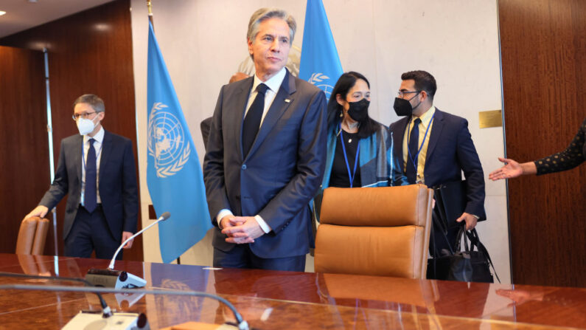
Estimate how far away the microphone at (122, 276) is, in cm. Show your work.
Edge pixels: (87, 281), (170, 213)
True size parallel to the image plane ≈ 32.1 cm
Size in pixels = √((170 − 87)² + (281 − 213)²) = 107 px
Focal length ≈ 560 px
Distance = focal length × true size / size in pixels = 560 × 32.1 / 107 = 168.0 cm
